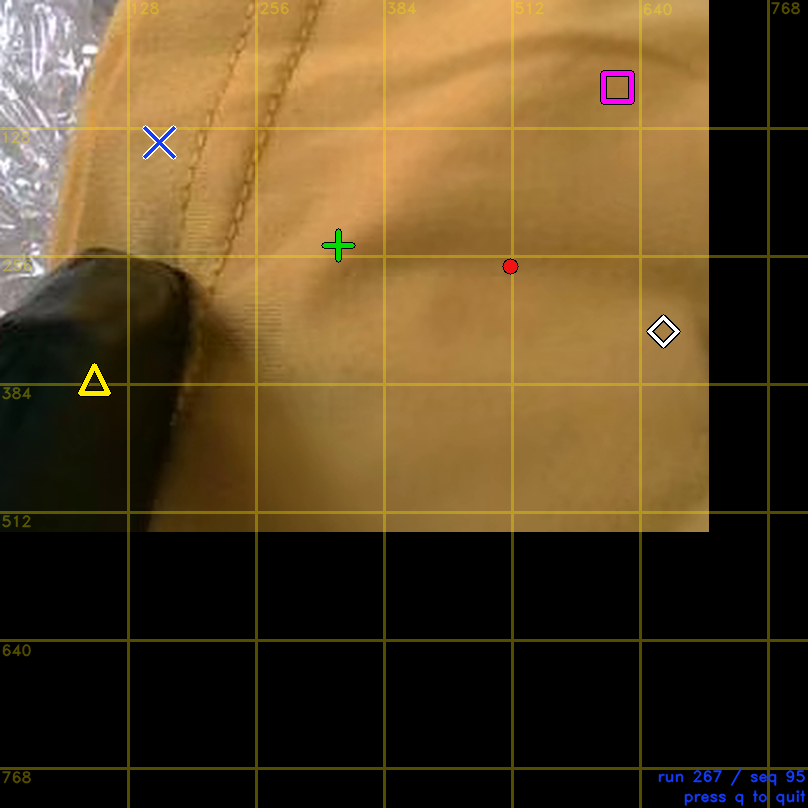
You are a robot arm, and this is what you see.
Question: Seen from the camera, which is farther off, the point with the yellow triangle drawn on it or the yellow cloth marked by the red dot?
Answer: yellow cloth marked by the red dot

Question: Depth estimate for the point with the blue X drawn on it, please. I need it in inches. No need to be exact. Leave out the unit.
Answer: 4

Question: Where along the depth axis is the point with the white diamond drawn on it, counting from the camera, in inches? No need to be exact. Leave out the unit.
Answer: 4

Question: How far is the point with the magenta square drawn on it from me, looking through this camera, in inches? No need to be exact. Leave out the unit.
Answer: 4

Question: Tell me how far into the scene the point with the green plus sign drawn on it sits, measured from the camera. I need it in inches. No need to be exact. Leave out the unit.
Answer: 4

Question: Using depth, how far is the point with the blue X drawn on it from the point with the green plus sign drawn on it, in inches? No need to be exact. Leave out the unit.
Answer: 1

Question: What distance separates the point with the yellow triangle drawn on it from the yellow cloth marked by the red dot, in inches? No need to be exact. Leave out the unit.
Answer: 2

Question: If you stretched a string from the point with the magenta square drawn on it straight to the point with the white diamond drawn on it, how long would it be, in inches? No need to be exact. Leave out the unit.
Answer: 1

